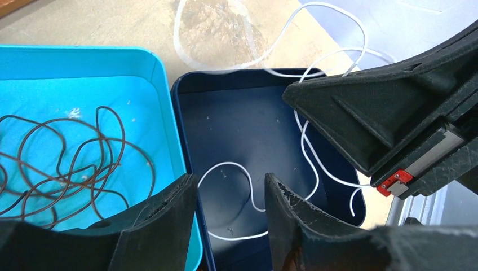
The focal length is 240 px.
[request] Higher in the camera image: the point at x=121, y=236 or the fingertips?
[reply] the fingertips
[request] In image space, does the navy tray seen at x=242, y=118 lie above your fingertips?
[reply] yes
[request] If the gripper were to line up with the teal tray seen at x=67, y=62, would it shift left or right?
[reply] left
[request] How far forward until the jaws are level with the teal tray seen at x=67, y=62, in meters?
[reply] 0.089
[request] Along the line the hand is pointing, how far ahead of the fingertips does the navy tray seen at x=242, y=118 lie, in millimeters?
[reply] 129
